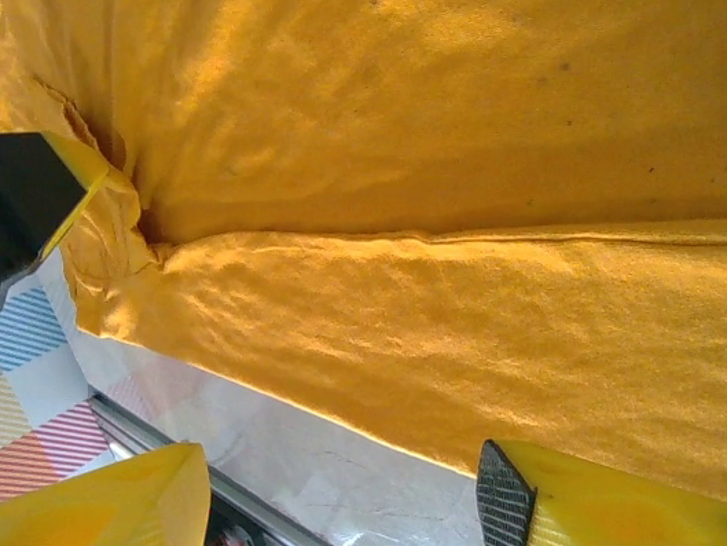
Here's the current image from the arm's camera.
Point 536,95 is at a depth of 14.7 centimeters.
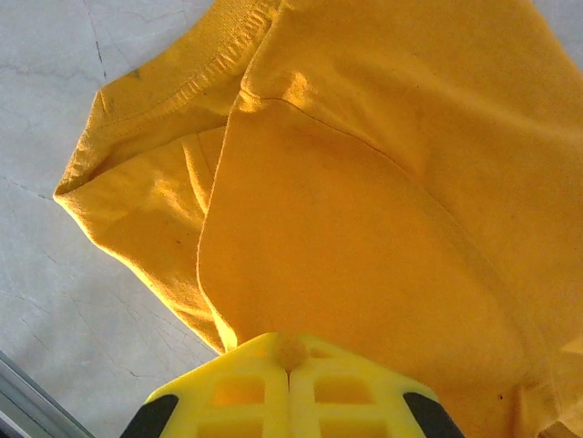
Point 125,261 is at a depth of 18.8 centimeters.
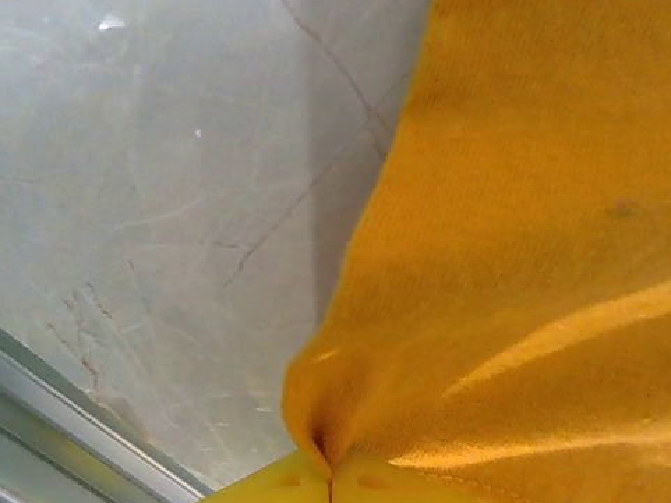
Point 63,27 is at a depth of 6.3 centimeters.
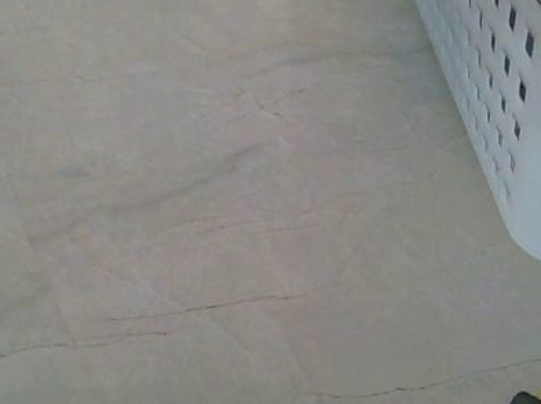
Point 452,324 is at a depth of 16.7 centimeters.
